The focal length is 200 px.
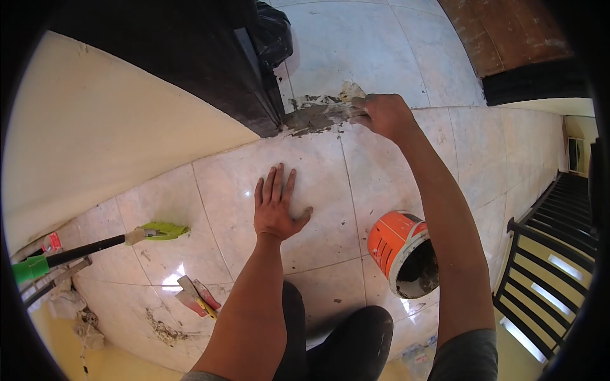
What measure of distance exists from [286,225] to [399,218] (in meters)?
0.286

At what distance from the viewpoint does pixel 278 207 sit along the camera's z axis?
46.6 cm

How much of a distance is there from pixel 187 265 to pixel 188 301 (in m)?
0.168

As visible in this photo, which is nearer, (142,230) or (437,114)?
(142,230)

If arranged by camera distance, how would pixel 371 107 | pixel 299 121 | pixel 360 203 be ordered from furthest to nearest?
pixel 360 203
pixel 299 121
pixel 371 107

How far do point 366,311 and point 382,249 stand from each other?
9.82 inches

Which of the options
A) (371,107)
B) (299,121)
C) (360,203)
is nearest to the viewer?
(371,107)

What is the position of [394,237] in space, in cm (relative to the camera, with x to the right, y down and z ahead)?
(20.7, 11.0, 40.6)

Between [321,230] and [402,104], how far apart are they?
1.198 feet

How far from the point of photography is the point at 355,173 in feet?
1.627

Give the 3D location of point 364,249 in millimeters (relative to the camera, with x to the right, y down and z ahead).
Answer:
(175, 177, 535)

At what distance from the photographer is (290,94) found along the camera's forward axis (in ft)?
1.445

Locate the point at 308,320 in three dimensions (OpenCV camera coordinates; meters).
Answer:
(0.017, 0.466, 0.580)

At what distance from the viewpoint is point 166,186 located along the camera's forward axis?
1.546 feet

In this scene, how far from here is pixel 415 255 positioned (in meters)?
0.500

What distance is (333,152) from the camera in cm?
48.4

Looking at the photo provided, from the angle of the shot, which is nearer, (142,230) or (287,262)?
(142,230)

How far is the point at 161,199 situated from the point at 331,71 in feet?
1.949

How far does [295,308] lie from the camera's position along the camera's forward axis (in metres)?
0.421

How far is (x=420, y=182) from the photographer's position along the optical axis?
29.1cm

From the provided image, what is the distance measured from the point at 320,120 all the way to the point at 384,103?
16.4cm

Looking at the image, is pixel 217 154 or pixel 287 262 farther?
pixel 287 262

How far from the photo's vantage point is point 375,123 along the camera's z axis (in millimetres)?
341
